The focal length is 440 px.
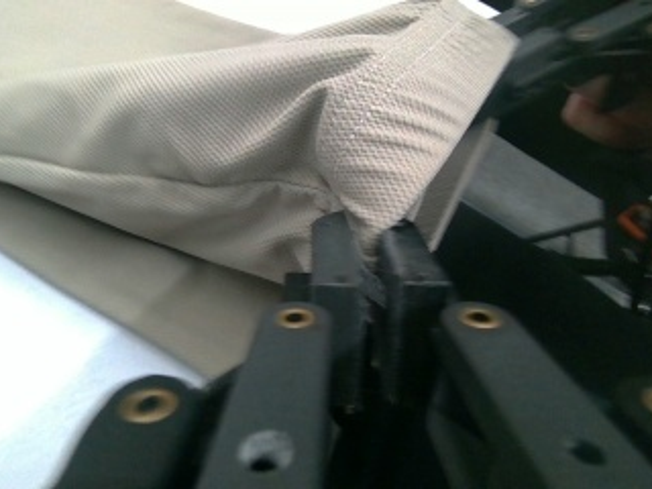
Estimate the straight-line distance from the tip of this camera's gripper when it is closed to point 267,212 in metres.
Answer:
0.039

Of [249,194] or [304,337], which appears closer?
[304,337]

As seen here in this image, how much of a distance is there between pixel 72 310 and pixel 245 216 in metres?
0.069

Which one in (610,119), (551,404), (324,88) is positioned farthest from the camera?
(610,119)

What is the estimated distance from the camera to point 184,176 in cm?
14.1

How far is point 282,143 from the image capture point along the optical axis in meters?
0.123

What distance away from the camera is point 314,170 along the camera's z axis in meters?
0.126

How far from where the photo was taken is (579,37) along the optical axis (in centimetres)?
15.5

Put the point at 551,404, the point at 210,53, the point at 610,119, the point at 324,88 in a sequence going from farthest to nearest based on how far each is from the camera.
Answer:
the point at 610,119, the point at 210,53, the point at 324,88, the point at 551,404

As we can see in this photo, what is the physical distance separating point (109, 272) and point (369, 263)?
109mm

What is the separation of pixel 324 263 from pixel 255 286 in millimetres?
95

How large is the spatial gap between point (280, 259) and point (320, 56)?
0.065 meters

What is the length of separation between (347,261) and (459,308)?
0.076ft

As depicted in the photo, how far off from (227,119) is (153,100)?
0.076 ft

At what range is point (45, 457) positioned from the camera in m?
0.122

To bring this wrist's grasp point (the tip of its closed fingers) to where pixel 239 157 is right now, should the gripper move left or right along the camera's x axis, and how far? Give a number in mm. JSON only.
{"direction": "left", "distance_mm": 32}

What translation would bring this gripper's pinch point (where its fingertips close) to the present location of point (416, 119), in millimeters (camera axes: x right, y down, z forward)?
(15, -32, -5)

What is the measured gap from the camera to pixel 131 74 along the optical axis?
0.439 feet

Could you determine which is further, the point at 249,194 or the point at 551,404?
the point at 249,194

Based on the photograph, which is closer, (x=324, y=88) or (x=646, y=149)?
(x=324, y=88)

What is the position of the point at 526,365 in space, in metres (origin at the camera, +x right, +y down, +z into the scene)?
(0.028, 0.017, 0.063)

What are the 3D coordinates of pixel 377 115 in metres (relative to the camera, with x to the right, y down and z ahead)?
(0.012, -0.030, 0.103)

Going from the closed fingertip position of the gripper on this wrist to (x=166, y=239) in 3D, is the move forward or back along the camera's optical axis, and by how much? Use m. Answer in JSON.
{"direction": "forward", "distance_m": 0.056}

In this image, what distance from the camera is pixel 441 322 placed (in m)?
0.074

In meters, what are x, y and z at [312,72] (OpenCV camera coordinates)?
(-0.004, -0.045, 0.115)

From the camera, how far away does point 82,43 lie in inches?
8.77

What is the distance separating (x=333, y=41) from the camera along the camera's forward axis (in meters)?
0.117
